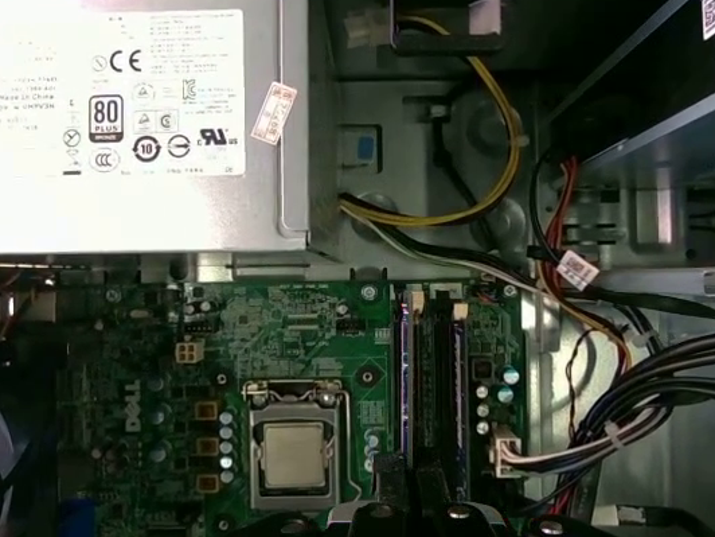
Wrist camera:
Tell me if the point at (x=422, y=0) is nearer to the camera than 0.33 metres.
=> Yes.
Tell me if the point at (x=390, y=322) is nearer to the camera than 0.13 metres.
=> No.
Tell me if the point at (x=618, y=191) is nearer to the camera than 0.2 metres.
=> No.
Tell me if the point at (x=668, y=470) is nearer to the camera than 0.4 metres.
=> Yes.
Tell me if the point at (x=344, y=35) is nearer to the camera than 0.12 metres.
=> No.
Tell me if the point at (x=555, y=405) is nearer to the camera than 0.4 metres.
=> Yes.
